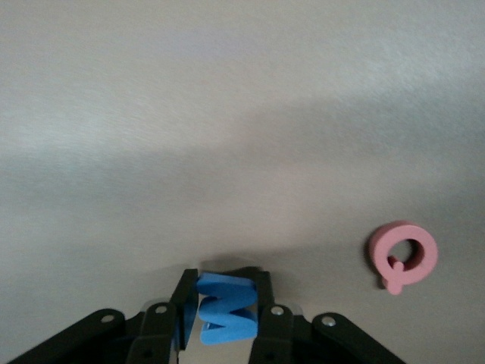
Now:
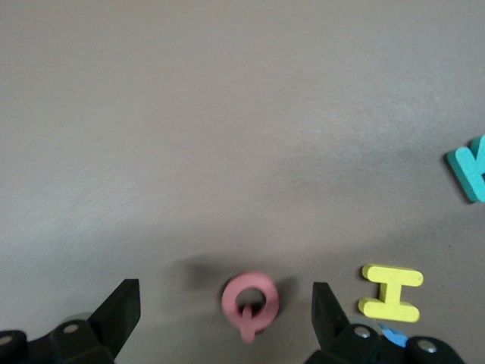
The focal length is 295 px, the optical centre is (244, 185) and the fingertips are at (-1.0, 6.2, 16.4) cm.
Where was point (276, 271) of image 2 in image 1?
[440, 224]
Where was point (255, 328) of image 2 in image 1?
[404, 282]
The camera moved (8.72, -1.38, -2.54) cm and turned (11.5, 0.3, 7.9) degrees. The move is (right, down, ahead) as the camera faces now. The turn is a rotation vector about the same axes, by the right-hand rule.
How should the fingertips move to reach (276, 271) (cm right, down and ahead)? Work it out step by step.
Match in image 1: (440, 224)
Lens distortion: small
Without the rotation = (440, 224) rotated by (-11.5, -0.3, -7.9) degrees = (453, 257)
Parallax in x = 453 - 276 = 177 px
Pixels from centre = 453 - 244 = 209 px
Depth = (focal length * move right - pixels from centre * move ahead) / parallax = (295 * 8.72 - 209 * (-2.54)) / 177 = (2572.4 - (-530.86)) / 177 = 3103.26 / 177 = 17.5 cm
Right of the camera = (x - centre x) * depth / focal length = (276 - 244) * 17.5 / 295 = 1.9 cm
Down from the camera = (y - centre y) * depth / focal length = (271 - 185) * 17.5 / 295 = 5.1 cm
From the fingertips = (right, down, depth) - fingertips = (1.9, 5.1, 17.5) - (-1.0, 6.2, 16.4) = (2.9, -1.1, 1.1) cm
Between the fingers? maybe
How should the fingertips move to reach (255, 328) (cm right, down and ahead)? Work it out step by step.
Match in image 1: (404, 282)
Lens distortion: small
Without the rotation = (404, 282) rotated by (-11.5, -0.3, -7.9) degrees = (432, 327)
Parallax in x = 432 - 255 = 177 px
Pixels from centre = 432 - 244 = 188 px
Depth = (focal length * move right - pixels from centre * move ahead) / parallax = (295 * 8.72 - 188 * (-2.54)) / 177 = (2572.4 - (-477.52)) / 177 = 3049.92 / 177 = 17.2 cm
Right of the camera = (x - centre x) * depth / focal length = (255 - 244) * 17.2 / 295 = 0.6 cm
Down from the camera = (y - centre y) * depth / focal length = (328 - 185) * 17.2 / 295 = 8.3 cm
From the fingertips = (right, down, depth) - fingertips = (0.6, 8.3, 17.2) - (-1.0, 6.2, 16.4) = (1.6, 2.1, 0.8) cm
Between the fingers? no
